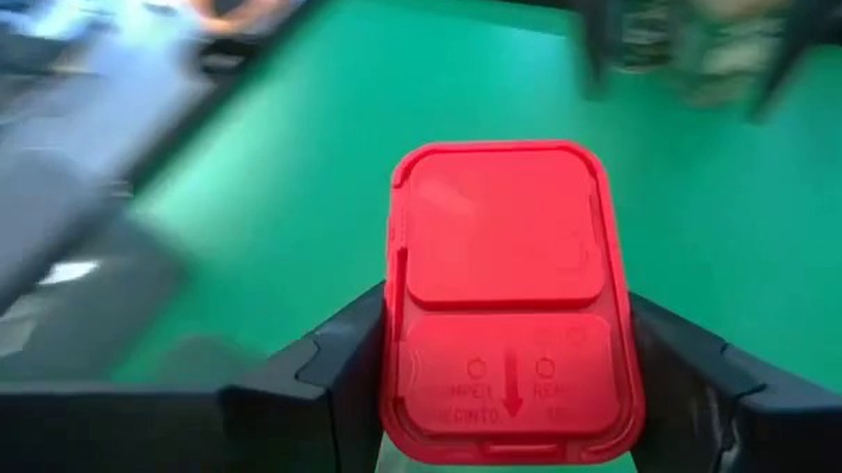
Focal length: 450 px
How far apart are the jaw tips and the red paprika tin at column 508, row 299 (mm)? 27
